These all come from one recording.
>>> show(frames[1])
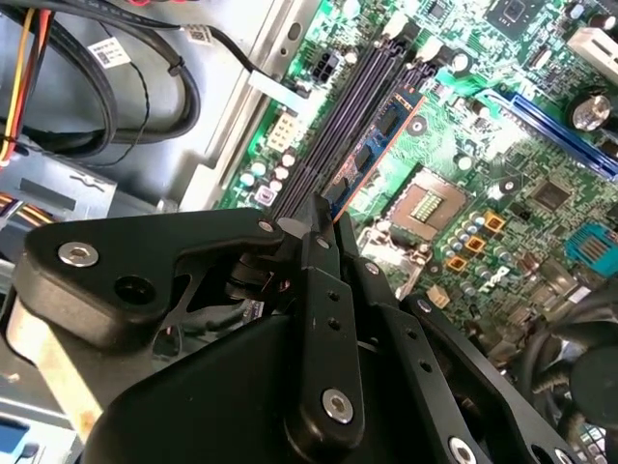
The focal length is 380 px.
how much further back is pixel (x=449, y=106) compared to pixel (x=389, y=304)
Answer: 10.8 centimetres
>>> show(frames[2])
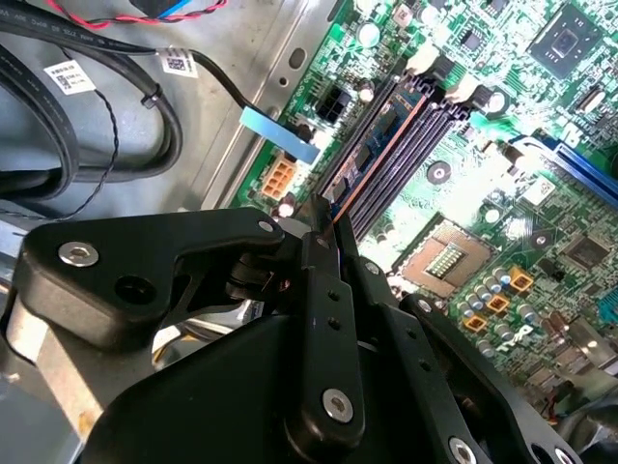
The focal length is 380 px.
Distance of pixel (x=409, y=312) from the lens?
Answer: 11.2 centimetres
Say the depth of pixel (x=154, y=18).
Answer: 12.9 centimetres
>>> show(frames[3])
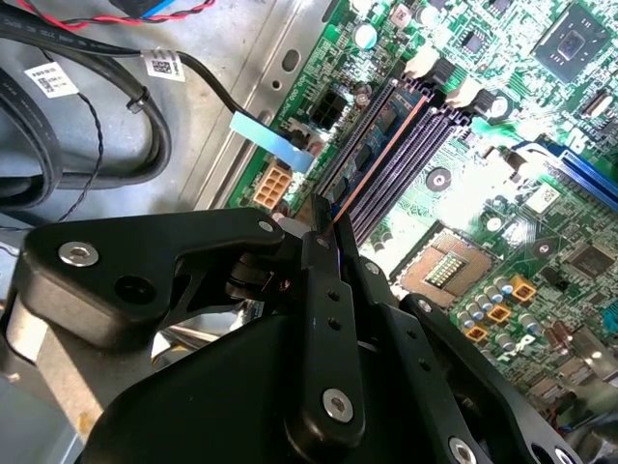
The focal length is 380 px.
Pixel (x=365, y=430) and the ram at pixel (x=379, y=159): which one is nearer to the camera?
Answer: pixel (x=365, y=430)
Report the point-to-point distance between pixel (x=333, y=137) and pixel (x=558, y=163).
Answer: 9.7 centimetres
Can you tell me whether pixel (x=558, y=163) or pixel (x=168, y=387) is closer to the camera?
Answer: pixel (x=168, y=387)
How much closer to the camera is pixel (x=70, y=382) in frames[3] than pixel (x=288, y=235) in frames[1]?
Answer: 6.1 centimetres
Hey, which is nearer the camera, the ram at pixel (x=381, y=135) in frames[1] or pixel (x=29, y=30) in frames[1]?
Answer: the ram at pixel (x=381, y=135) in frames[1]
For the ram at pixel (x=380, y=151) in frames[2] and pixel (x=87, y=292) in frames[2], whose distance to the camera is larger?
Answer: the ram at pixel (x=380, y=151) in frames[2]
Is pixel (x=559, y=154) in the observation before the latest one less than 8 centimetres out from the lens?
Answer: no
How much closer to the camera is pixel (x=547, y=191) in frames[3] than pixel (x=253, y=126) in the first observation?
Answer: 4.4 centimetres
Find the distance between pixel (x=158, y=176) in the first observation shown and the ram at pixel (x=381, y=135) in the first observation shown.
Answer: 16.5 centimetres
